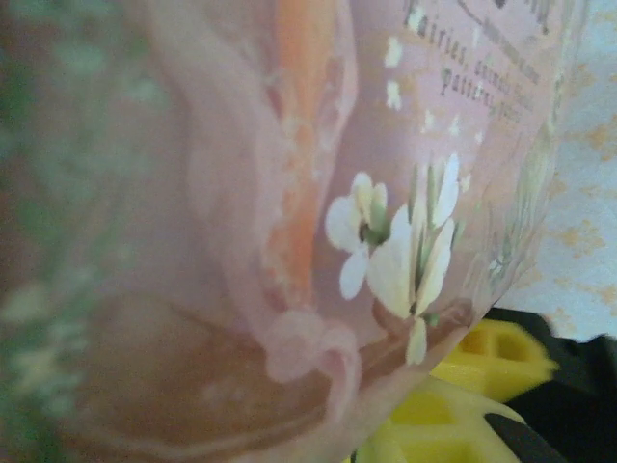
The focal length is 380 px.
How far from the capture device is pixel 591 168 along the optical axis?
512 millimetres

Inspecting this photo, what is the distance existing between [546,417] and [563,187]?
0.520 meters

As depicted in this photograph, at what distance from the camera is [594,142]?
0.502 m

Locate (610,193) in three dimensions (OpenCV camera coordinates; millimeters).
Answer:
(414, -53, 506)

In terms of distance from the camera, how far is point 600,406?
11.8 centimetres

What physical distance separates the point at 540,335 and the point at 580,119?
512 mm

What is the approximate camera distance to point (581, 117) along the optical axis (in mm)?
504

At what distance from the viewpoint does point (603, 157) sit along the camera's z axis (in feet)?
1.645

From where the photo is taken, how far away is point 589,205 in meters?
0.524

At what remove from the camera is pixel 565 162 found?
528mm

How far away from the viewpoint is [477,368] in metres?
0.116

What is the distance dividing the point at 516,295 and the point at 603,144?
0.838 ft

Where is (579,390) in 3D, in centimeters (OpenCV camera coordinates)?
(8.6, 4.9, 11.7)

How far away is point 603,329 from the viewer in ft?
1.805

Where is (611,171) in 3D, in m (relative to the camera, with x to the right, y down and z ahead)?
(0.409, -0.081, 0.499)
